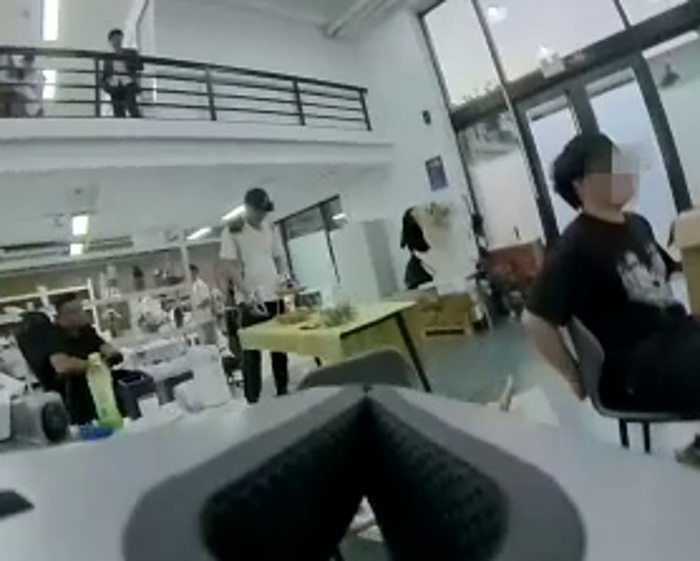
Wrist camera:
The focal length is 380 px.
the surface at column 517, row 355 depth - 289.1 centimetres.
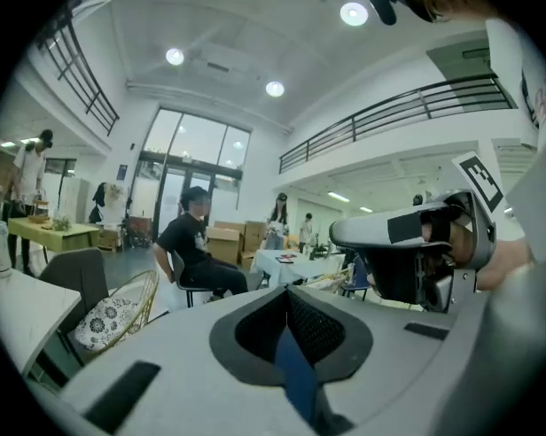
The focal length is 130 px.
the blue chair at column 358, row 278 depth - 129.5 centimetres.
